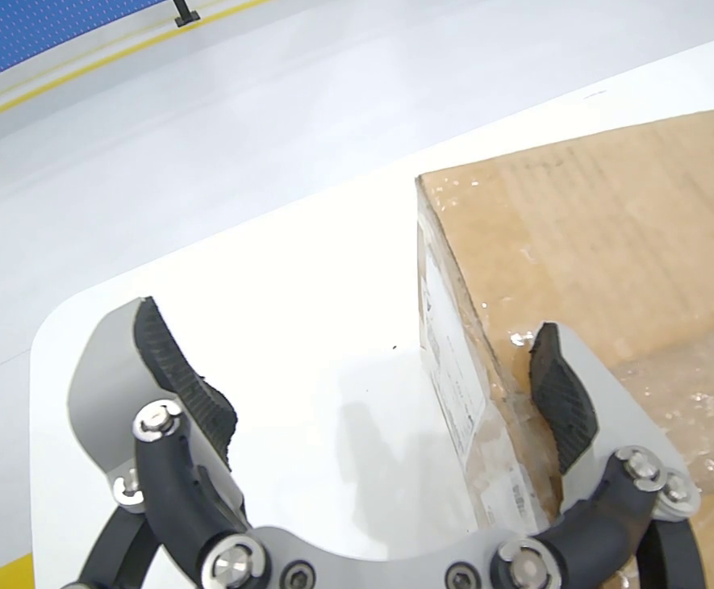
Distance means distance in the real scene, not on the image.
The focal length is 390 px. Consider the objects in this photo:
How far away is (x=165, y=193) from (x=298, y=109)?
622 mm

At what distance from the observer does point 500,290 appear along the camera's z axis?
0.421 feet

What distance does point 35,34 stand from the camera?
2.044 m

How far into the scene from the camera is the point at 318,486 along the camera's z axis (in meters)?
0.251

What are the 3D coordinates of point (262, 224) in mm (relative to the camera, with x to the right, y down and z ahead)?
(-91, -67, 382)

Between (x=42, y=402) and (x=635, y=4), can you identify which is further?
(x=635, y=4)

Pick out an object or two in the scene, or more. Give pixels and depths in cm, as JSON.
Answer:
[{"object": "box", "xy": [684, 264], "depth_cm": 12.4}]

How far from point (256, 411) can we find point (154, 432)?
0.699ft

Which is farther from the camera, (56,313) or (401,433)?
(56,313)

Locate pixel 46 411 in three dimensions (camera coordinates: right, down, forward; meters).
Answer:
(-0.249, 0.093, 0.306)

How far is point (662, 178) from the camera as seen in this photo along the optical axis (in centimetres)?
14.3

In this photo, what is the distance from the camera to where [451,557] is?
67 mm

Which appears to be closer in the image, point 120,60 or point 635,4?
point 635,4

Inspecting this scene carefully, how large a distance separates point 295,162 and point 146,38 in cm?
159.2

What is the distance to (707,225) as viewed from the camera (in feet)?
0.429

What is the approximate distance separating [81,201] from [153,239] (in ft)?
1.418

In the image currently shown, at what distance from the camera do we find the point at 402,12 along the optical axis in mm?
1952

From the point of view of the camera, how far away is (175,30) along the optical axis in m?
2.221
